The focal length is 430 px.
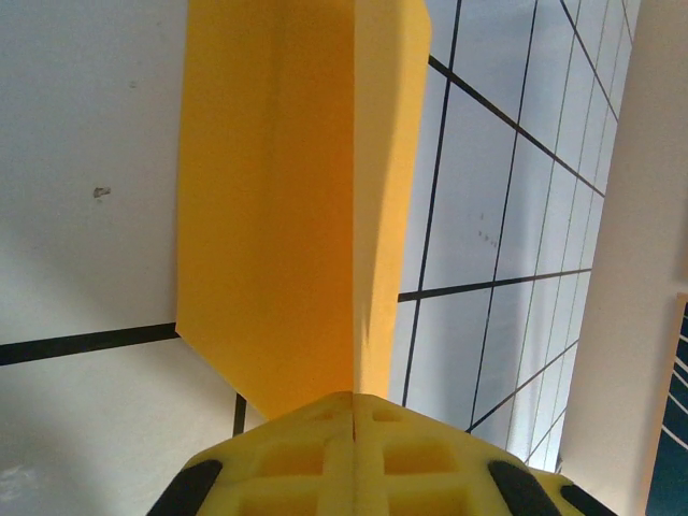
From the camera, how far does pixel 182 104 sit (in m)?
0.095

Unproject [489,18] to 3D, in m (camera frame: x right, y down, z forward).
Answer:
(0.074, -0.121, 0.211)

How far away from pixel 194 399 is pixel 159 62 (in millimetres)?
81

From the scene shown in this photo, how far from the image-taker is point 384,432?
2.86 inches

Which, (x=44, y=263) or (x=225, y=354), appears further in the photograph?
(x=225, y=354)

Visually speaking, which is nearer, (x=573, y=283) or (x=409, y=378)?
(x=409, y=378)

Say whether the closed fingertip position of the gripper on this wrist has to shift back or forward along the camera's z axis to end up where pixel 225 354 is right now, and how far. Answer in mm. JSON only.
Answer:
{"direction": "forward", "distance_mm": 21}

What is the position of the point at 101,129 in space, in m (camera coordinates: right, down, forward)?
(-0.048, -0.026, 0.084)

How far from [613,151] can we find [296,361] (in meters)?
0.647

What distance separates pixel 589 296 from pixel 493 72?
0.510m

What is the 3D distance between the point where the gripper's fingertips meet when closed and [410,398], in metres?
0.124

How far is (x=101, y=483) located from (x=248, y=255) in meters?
0.062

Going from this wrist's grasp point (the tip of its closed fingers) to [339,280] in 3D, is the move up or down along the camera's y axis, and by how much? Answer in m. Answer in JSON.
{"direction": "up", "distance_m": 0.028}

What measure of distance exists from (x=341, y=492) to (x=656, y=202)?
682mm

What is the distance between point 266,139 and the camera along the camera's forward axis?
112 mm

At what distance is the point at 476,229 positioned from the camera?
0.241m

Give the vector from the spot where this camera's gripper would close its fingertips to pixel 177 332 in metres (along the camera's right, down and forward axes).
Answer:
(-0.042, -0.016, 0.010)

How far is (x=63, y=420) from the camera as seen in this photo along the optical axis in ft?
0.284

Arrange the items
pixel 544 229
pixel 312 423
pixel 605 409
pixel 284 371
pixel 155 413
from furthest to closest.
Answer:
pixel 605 409
pixel 544 229
pixel 284 371
pixel 155 413
pixel 312 423

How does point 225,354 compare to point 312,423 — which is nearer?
point 312,423

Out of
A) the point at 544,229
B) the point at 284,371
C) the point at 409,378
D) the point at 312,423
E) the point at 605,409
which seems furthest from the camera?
the point at 605,409

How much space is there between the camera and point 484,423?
0.309 metres

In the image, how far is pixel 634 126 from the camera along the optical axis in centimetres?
58.7

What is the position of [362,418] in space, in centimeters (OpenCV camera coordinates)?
(0.4, 2.9, 7.7)

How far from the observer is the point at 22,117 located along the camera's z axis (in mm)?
74

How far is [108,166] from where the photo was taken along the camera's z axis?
0.281ft
